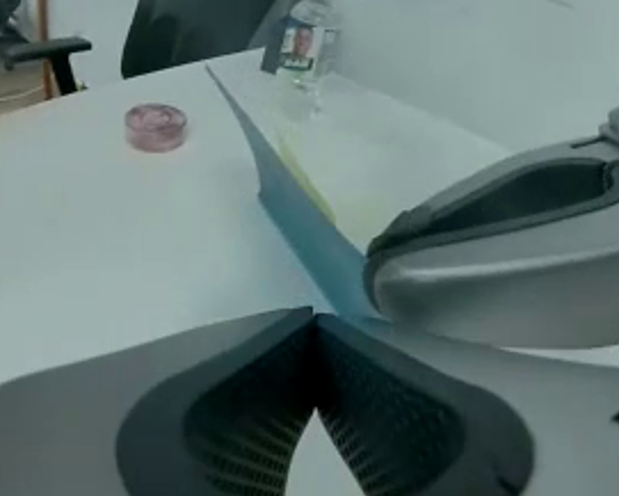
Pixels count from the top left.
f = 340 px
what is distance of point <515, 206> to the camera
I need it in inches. 4.8 inches
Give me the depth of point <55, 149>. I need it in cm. 28.8 centimeters
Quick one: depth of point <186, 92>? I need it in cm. 43.2 centimeters
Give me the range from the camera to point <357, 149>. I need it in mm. 442 millimeters
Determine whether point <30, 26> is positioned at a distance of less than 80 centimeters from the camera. no
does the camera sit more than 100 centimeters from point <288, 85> no
